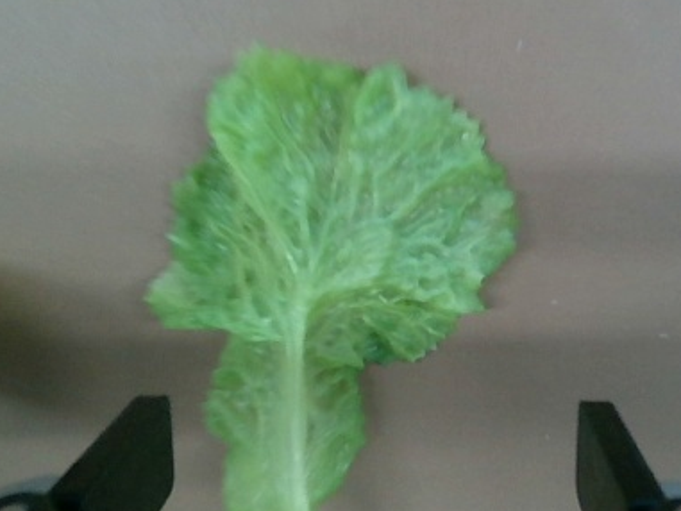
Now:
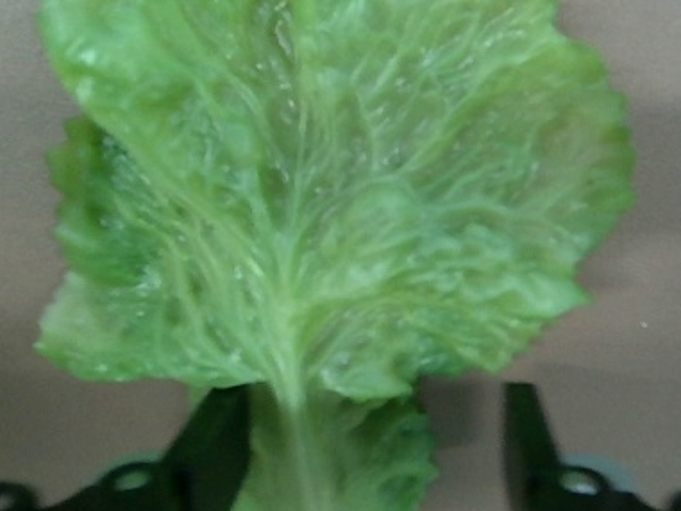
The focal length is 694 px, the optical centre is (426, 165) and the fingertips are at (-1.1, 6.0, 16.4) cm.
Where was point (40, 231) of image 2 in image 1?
[155, 238]
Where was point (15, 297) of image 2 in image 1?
[131, 279]
